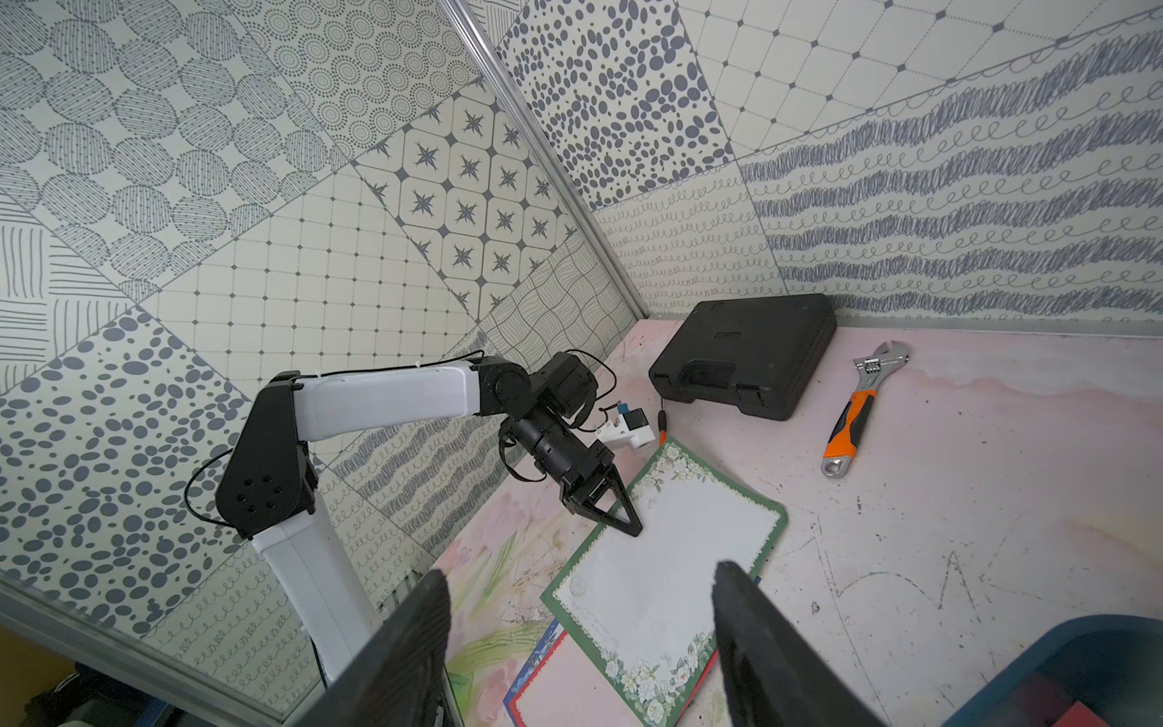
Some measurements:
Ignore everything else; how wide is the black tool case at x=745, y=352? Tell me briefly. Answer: Best guess: 224 mm.
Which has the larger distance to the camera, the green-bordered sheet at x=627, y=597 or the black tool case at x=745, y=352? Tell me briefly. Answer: Farther: the black tool case
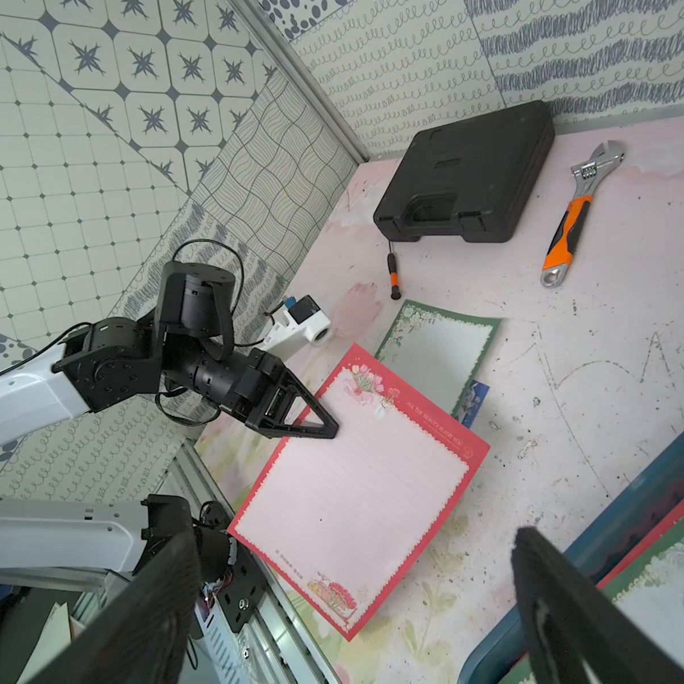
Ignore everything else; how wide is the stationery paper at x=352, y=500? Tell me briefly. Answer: Best guess: 168 mm.
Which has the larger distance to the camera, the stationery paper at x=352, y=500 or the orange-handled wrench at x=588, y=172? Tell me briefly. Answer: Farther: the orange-handled wrench
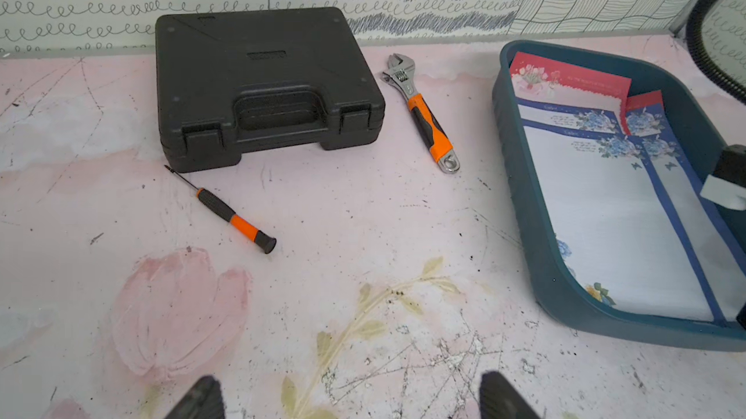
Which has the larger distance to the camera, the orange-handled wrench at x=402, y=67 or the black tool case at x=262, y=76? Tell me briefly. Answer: Farther: the orange-handled wrench
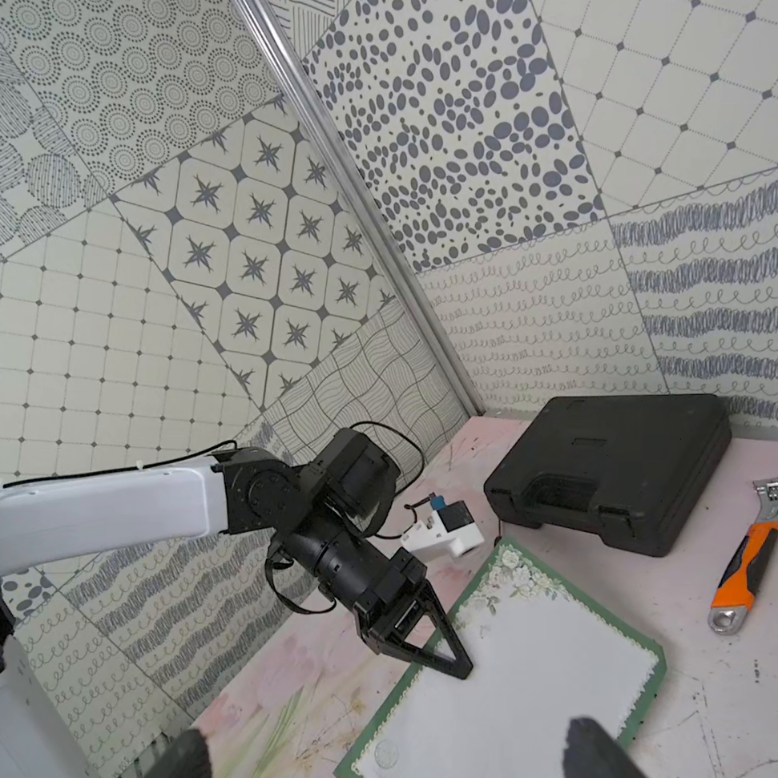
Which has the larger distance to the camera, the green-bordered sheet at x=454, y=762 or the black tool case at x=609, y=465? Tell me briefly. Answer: Farther: the black tool case
